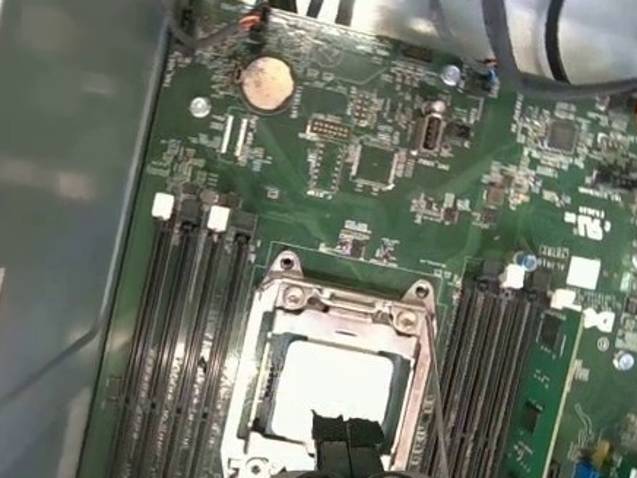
What's the camera depth reading for the point at (330,72)?
Answer: 230 mm
What's the distance from my viewpoint to the point at (392,154)?
Answer: 235 mm
The point at (256,417) is it farther from camera than the point at (56,326)? Reply YES or NO.
Answer: YES
